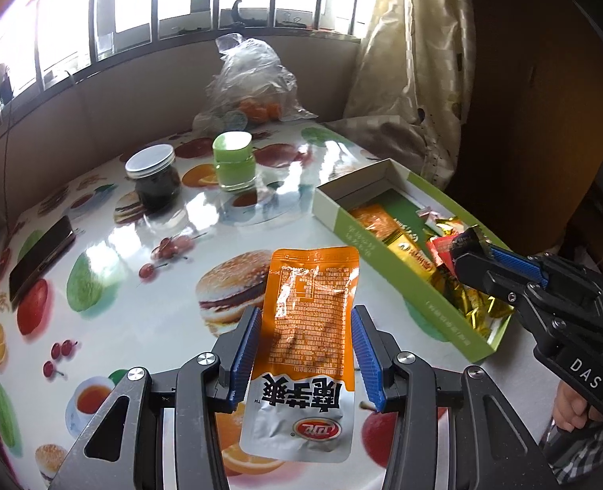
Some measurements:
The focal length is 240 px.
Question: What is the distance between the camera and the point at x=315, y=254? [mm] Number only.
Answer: 146

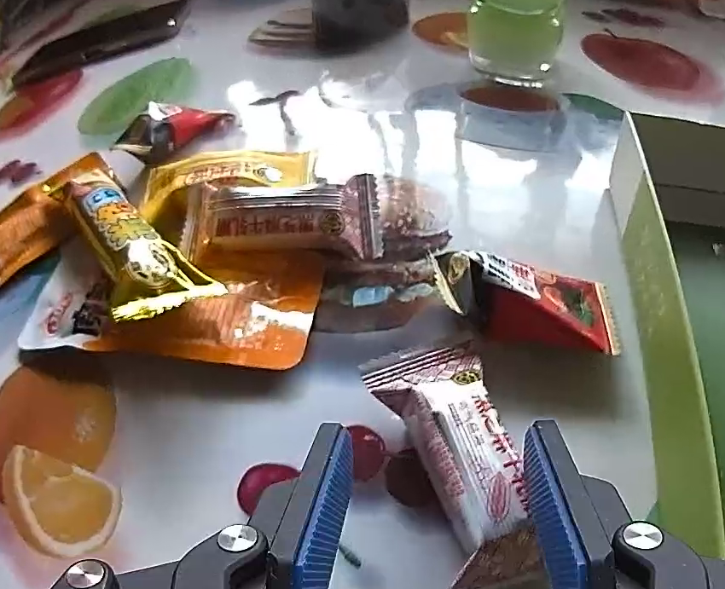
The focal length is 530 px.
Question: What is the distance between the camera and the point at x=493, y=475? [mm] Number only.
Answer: 118

